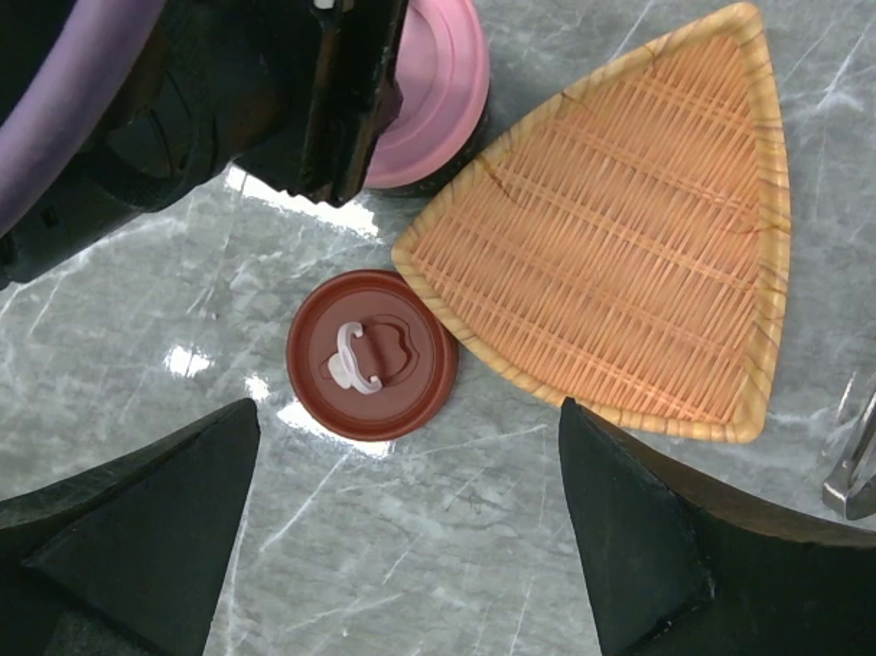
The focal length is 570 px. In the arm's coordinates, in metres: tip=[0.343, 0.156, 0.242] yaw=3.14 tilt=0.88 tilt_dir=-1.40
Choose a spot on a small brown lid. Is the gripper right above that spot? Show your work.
Small brown lid: at (373, 353)
Going straight down, the gripper lands at: (489, 367)
Offset right in the picture ~ -0.077 m
Offset up in the picture ~ 0.008 m
Picture right, in the arm's axes = (cos(yaw), sin(yaw)) = (cos(3.14), sin(3.14)) = (-1.000, 0.002)
Picture up, in the arm's axes = (-sin(yaw), cos(yaw)) = (-0.002, -1.000)
Move = offset right * picture right + offset up * picture up = -0.077 * (-1.000, 0.002) + 0.008 * (-0.002, -1.000) = (0.077, -0.008) m
Goal = tip + move = (0.343, 0.156) + (0.077, -0.008) = (0.420, 0.148) m
Distance to move = sqrt(0.077**2 + (-0.008)**2) = 0.077 m
Lined up (within 0.02 m)? 0.077 >= 0.02, so no
